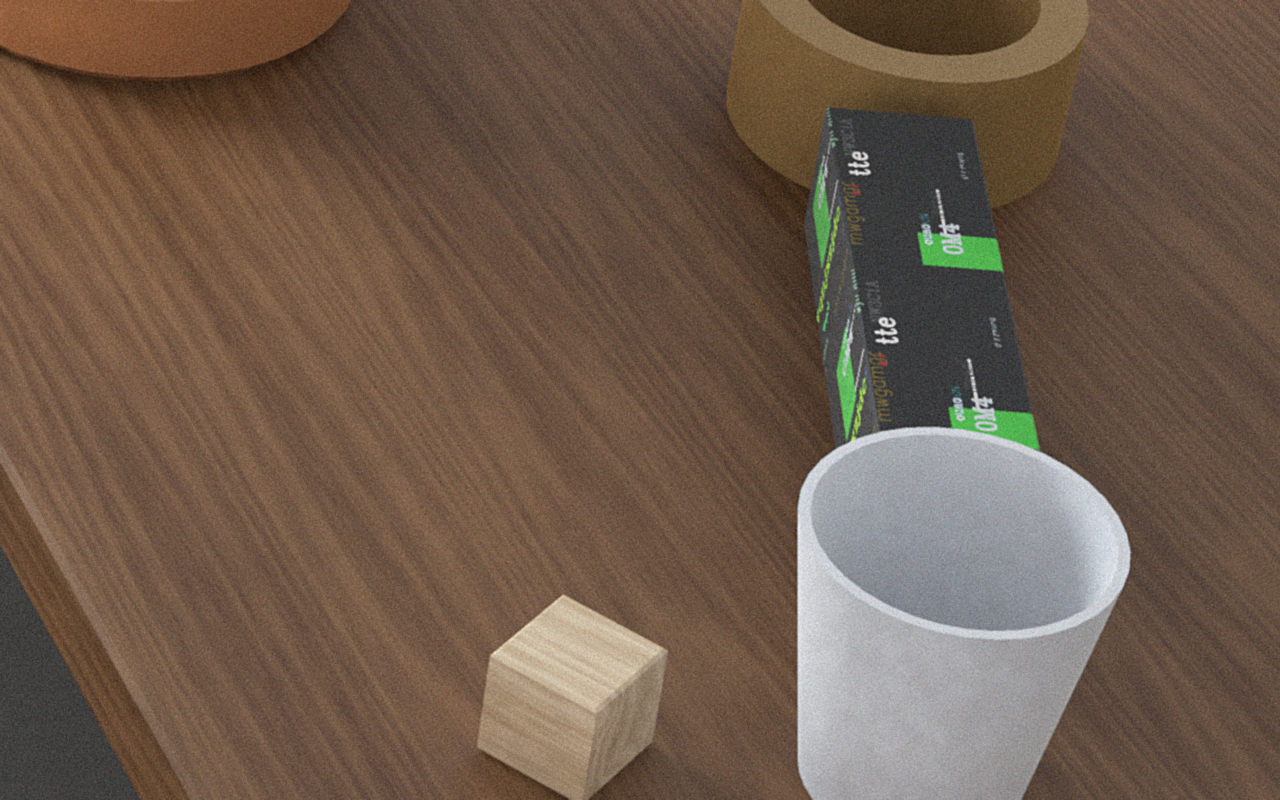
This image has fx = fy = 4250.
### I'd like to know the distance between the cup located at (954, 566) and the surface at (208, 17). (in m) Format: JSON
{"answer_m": 0.33}

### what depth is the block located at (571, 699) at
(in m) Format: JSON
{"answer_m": 1.04}

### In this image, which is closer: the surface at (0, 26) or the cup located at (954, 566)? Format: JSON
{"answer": "cup located at (954, 566)"}

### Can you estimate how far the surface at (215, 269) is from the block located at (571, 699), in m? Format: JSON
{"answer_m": 0.23}

